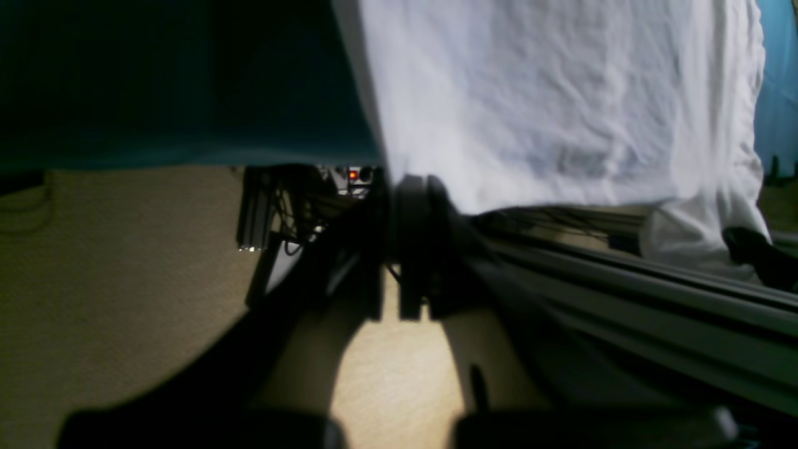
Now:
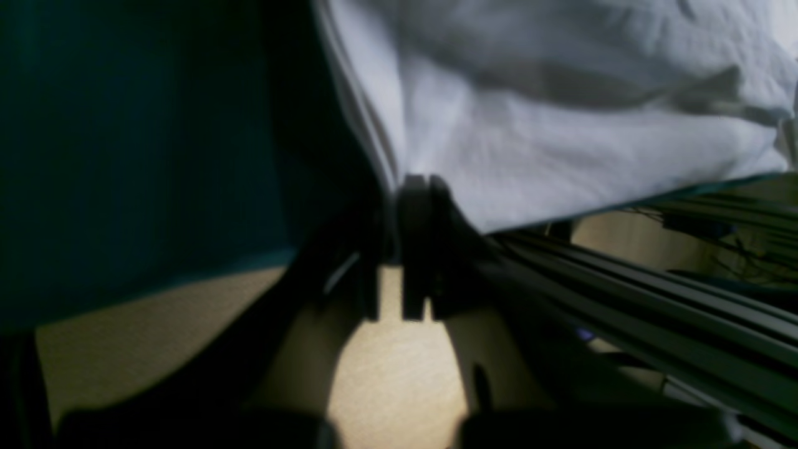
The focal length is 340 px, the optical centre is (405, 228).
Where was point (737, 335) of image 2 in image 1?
[647, 287]
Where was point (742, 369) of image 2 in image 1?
[653, 317]
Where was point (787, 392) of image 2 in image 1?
[691, 332]
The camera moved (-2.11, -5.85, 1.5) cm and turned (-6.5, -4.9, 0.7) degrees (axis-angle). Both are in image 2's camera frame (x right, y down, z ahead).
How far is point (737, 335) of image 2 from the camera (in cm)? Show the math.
Match in image 1: (647, 287)
Lens distortion: small
With the camera's turn undone = (647, 287) rotated by (6.5, 4.9, -0.7) degrees = (691, 247)
Disparity in y = 247 - 335 = -88 px
Pixels from centre = 247 - 228 = 19 px
Depth = (focal length * move down - pixels from centre * move ahead) / disparity = (340 * (-5.85) - 19 * 1.5) / (-88) = (-1989 - 28.5) / (-88) = -2017.5 / (-88) = 22.9 cm
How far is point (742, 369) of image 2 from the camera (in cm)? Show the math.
Match in image 1: (653, 317)
Lens distortion: small
With the camera's turn undone = (653, 317) rotated by (6.5, 4.9, -0.7) degrees = (695, 278)
Disparity in y = 278 - 369 = -91 px
Pixels from centre = 278 - 228 = 50 px
Depth = (focal length * move down - pixels from centre * move ahead) / disparity = (340 * (-5.85) - 50 * 1.5) / (-91) = (-1989 - 75) / (-91) = -2064 / (-91) = 22.7 cm
